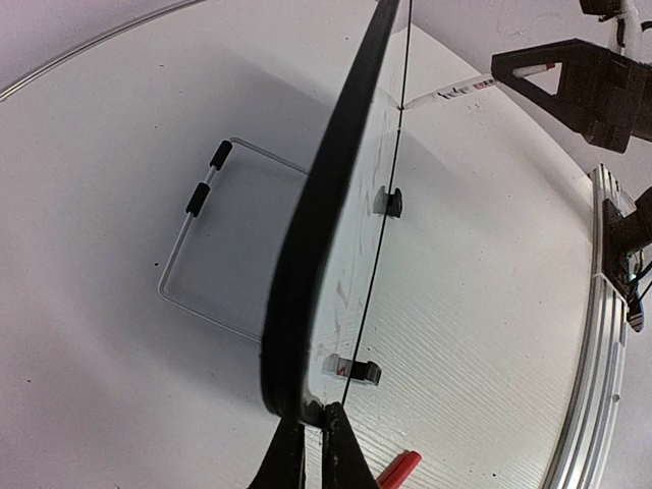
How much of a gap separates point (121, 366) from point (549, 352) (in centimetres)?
40.9

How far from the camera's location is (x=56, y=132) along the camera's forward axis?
0.259 meters

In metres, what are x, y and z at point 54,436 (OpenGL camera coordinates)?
(-0.178, -0.135, -0.161)

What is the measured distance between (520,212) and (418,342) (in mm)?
247

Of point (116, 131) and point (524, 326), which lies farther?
point (524, 326)

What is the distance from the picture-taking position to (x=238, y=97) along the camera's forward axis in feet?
1.110

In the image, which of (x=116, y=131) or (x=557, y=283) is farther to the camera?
(x=557, y=283)

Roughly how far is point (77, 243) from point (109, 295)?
5.2 cm

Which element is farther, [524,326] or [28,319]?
[524,326]

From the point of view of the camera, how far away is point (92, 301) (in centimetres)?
21.2

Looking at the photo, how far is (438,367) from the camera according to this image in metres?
0.269

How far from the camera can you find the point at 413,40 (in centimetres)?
52.7

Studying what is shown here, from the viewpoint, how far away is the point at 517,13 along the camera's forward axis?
46.2 centimetres

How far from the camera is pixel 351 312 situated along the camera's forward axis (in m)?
0.255

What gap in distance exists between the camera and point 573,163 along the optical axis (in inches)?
20.92

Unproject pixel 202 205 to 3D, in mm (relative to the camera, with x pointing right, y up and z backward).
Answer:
(-94, 27, -272)

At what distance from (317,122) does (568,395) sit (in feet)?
1.381

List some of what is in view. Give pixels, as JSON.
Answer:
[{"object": "whiteboard", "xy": [301, 276]}]
